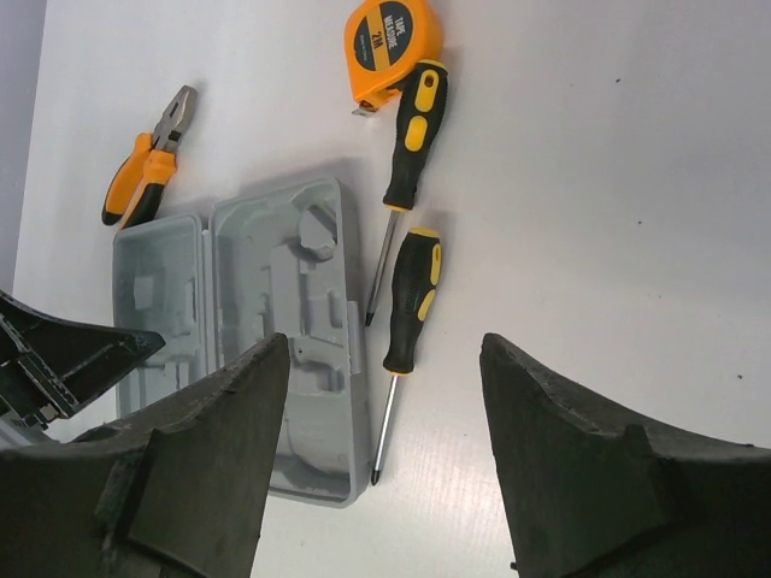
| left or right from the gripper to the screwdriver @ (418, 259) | right |
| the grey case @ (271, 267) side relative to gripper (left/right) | left |
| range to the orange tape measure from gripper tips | 20.4 cm |
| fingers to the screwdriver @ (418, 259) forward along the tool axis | 8.7 cm |
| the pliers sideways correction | left: 22.4 cm |
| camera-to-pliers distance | 41.8 cm |
